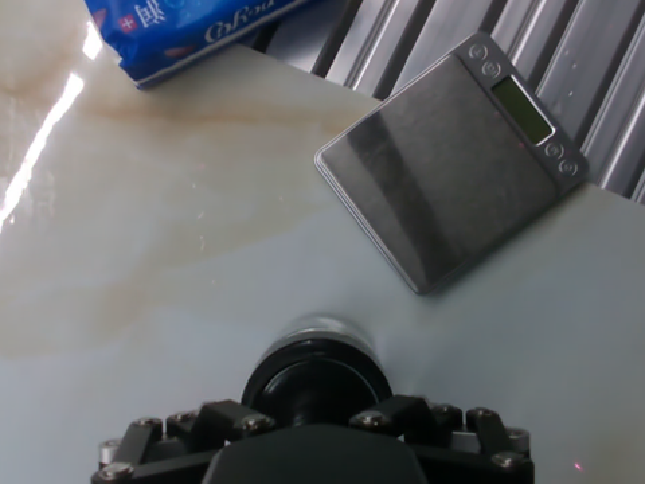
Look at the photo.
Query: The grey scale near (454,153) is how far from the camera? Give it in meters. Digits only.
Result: 0.349
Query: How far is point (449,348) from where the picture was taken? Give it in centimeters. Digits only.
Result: 35.9
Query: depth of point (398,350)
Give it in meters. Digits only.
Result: 0.360
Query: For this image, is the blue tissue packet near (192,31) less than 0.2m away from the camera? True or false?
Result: False.
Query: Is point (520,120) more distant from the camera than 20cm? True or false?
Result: True.
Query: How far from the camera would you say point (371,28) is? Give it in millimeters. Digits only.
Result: 371
